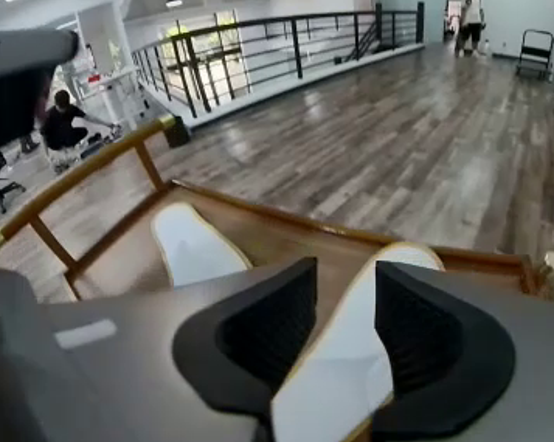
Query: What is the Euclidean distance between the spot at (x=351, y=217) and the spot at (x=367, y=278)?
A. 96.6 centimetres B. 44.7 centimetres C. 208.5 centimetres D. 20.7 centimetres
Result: A. 96.6 centimetres
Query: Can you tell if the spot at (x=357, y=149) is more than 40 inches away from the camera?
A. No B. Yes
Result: B. Yes
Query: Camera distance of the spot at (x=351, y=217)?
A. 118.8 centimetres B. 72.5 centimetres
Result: A. 118.8 centimetres
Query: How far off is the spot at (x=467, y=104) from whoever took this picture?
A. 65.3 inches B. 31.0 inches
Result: A. 65.3 inches
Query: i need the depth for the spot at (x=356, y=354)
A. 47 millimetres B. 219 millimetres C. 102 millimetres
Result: B. 219 millimetres
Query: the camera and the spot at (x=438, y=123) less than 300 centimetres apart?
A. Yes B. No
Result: A. Yes
